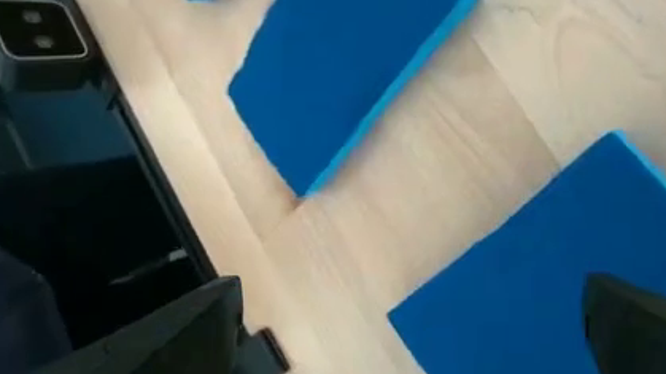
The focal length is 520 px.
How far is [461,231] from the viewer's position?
0.179 metres

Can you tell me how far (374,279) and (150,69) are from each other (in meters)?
0.171

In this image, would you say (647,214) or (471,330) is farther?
(471,330)

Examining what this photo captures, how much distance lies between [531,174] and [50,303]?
0.529m

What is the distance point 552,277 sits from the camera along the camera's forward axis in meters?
0.150

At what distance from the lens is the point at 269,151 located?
0.217 meters

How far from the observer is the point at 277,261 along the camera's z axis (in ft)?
0.807

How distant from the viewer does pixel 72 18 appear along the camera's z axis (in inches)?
12.24

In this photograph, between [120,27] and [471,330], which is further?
[120,27]

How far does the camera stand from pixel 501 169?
16.5 centimetres

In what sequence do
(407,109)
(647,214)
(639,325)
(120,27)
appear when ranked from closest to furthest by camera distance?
(639,325) < (647,214) < (407,109) < (120,27)

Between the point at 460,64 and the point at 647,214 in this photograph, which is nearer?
the point at 647,214

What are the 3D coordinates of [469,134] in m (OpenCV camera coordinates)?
(0.046, -0.017, 0.171)

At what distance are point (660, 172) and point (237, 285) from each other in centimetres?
11.1

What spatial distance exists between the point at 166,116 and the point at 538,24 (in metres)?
0.200

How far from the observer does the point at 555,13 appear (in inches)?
5.79

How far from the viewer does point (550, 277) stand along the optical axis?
0.150m

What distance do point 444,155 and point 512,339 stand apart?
0.216ft

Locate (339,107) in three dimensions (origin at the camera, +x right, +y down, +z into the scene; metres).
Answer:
(0.003, -0.029, 0.190)

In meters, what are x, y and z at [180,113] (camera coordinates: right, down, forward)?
(-0.079, -0.038, 0.274)

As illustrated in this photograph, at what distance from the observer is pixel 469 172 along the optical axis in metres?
0.173

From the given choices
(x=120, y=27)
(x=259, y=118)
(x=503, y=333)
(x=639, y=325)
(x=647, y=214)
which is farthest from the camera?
(x=120, y=27)

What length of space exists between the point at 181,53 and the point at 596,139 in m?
0.200
